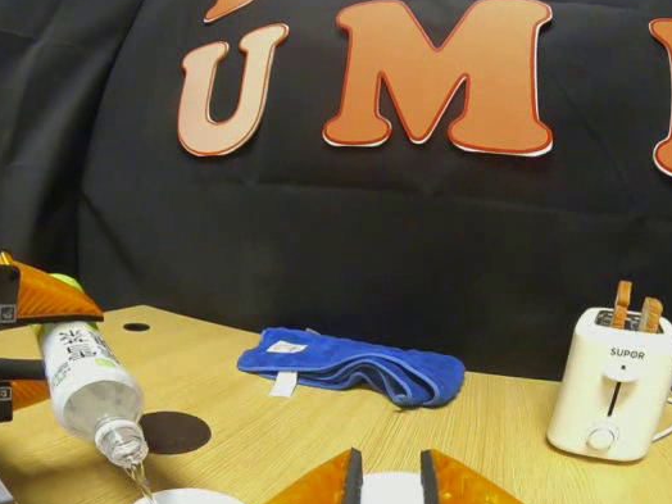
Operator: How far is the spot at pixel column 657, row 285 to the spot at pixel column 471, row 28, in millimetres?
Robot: 498
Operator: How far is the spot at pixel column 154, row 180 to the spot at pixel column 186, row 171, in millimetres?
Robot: 109
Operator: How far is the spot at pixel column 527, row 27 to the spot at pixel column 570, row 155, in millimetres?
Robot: 234
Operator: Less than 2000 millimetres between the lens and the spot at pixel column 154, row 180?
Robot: Yes
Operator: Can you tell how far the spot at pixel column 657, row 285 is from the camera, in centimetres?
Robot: 42.0
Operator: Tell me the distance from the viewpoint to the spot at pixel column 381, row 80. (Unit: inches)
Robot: 23.1
